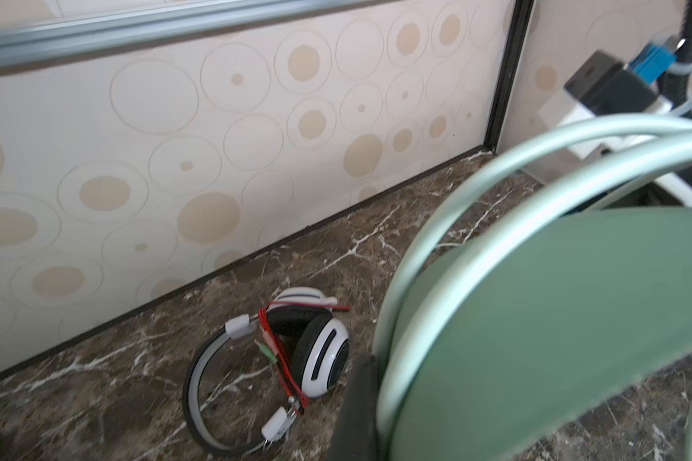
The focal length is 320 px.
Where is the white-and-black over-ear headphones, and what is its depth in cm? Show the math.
Position in the image: (296, 315)
Opposite edges: (224, 327), (304, 408)
Apparent span = √((304 - 224)² + (408 - 327)²) = 114 px
Physical span ≈ 15.9 cm
Distance = focal length × physical span / apparent span = 320 × 15.9 / 114 = 44.6 cm
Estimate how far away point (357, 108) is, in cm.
67.3
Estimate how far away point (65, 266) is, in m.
0.500
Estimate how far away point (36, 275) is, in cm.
48.1
